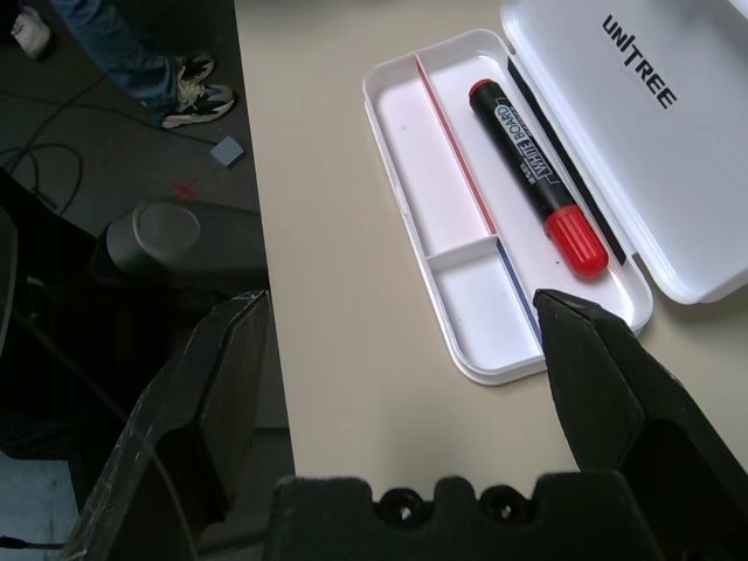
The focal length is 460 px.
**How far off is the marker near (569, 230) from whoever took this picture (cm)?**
Around 20.8 cm.

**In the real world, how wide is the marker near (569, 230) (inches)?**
Close to 0.6 in.

